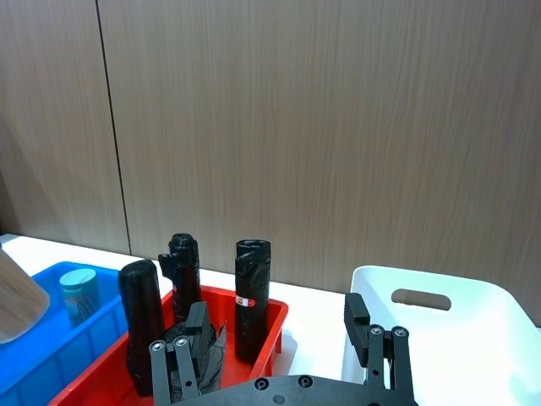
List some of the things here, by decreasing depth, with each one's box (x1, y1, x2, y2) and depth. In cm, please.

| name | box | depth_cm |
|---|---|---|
| teal lidded container | [59, 268, 101, 327] | 48.0 |
| black plastic bag roll | [158, 233, 201, 324] | 44.2 |
| white plastic bin | [342, 266, 541, 406] | 43.6 |
| black plastic bag roll | [235, 240, 270, 364] | 41.4 |
| red plastic bin | [49, 287, 288, 406] | 36.6 |
| black plastic bag roll | [118, 260, 165, 396] | 35.4 |
| blue plastic bin | [0, 262, 127, 406] | 35.4 |

